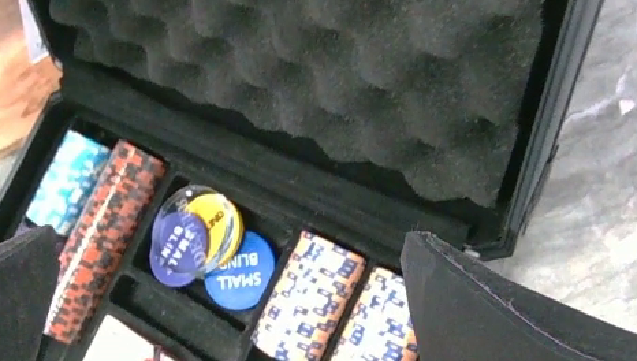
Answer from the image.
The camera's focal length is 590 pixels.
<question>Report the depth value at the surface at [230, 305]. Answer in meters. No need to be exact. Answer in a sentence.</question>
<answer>Looking through the camera, the surface at [230, 305] is about 0.36 meters away.</answer>
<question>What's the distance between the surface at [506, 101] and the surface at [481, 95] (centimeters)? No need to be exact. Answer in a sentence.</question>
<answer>As the crow flies, the surface at [506, 101] to the surface at [481, 95] is 1 centimeter.</answer>
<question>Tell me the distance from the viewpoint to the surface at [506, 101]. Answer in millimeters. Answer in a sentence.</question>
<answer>The surface at [506, 101] lies at roughly 238 millimeters from the camera.</answer>
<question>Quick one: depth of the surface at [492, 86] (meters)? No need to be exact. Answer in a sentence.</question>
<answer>From the viewpoint of this photo, the surface at [492, 86] is 0.24 meters away.</answer>
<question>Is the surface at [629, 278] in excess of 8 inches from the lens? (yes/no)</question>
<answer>yes</answer>
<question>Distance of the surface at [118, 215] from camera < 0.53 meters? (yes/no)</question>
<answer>yes</answer>
